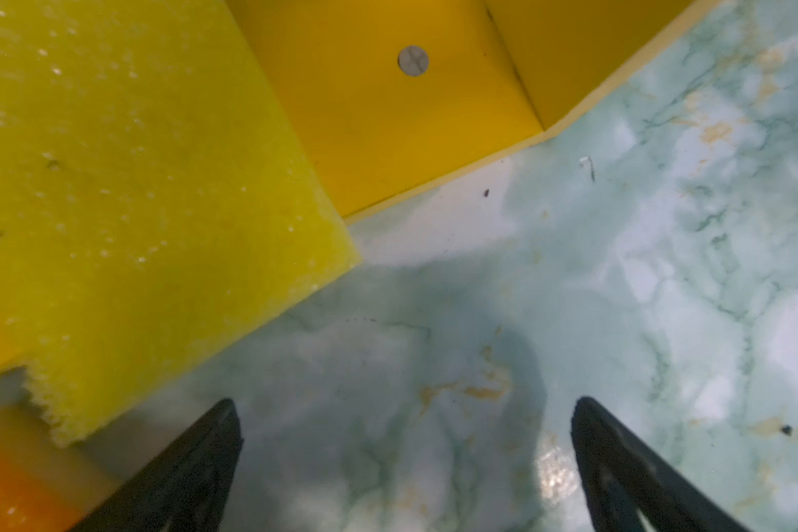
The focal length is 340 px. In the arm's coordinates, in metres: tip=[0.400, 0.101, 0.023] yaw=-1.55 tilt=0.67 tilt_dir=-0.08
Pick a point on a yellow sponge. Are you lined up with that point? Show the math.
Yellow sponge: pixel (150, 225)
Spot straight below the gripper: (391, 406)
Gap right in the picture ≈ -0.056 m
Gap up in the picture ≈ 0.045 m
Picture right, in the arm's axes = (cos(yaw), sin(yaw)) = (cos(-1.55), sin(-1.55)) = (0.021, -1.000)
Picture up, in the arm's axes = (-sin(yaw), cos(yaw)) = (1.000, 0.021)
Move = gap right * picture right + gap up * picture up = -0.056 * (0.021, -1.000) + 0.045 * (1.000, 0.021) = (0.044, 0.057) m
Goal = tip + move = (0.400, 0.101) + (0.044, 0.057) = (0.444, 0.158) m
Length of the move = sqrt(0.044^2 + 0.057^2) = 0.072 m
Lined up (within 0.02 m)? 0.072 >= 0.02, so no
